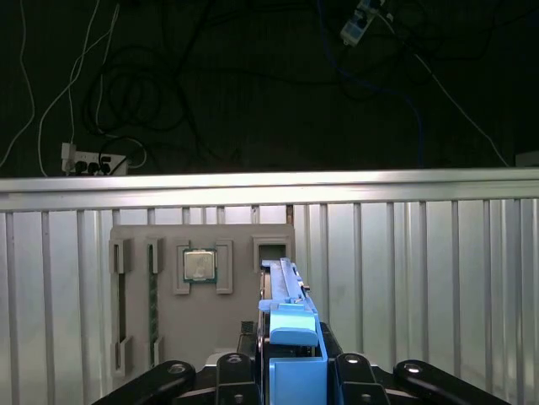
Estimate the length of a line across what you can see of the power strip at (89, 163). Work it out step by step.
Actual size ≈ 22.4 cm
Edges: (61, 157), (126, 171)
Size in the image = √((126 − 61)² + (171 − 157)²) = 66 px
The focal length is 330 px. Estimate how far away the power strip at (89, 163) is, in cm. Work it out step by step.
Distance from the camera = focal length × actual size ÷ size in the image = 330 × 22.4 ÷ 66 = 112.0 cm
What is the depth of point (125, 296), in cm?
37.1
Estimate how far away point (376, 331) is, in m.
0.396
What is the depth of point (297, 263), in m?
0.389
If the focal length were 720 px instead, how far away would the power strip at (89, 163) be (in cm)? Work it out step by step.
Distance from the camera = focal length × actual size ÷ size in the image = 720 × 22.4 ÷ 66 = 244.4 cm
